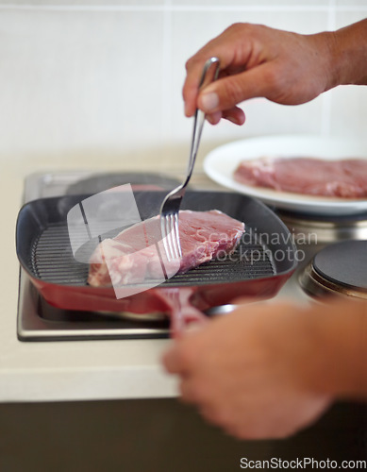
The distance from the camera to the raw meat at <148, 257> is 0.806 m.
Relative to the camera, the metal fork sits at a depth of 0.867 m.
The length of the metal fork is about 0.198 m.
